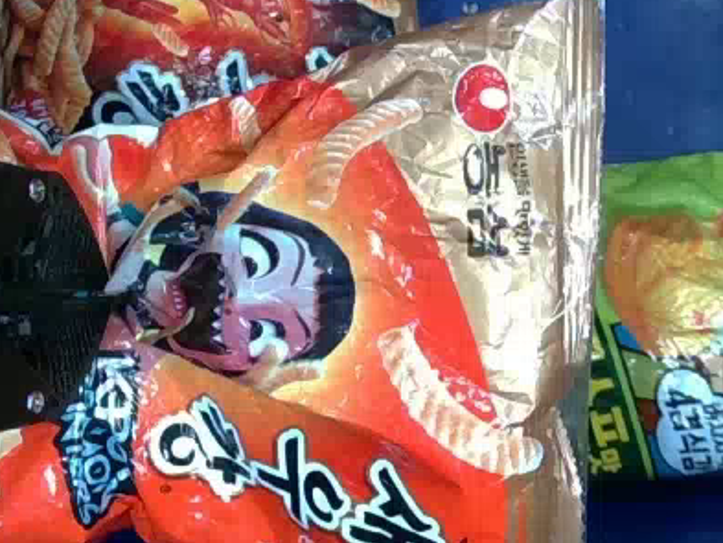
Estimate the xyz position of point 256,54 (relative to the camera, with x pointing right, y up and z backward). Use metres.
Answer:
(-0.034, 0.070, -0.235)

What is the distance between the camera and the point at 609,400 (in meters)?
0.217

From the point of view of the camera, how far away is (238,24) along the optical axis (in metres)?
0.235

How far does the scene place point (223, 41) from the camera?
23.5 centimetres

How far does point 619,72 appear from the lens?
264mm

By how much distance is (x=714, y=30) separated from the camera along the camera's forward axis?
0.862 feet

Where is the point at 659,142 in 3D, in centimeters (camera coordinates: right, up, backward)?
(10.6, 4.6, -26.1)

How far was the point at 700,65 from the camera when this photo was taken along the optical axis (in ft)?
0.861

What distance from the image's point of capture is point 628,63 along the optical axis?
0.264 meters

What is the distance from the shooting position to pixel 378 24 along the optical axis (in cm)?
23.3

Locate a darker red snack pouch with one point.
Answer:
(214, 2)

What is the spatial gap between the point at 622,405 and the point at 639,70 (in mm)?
124
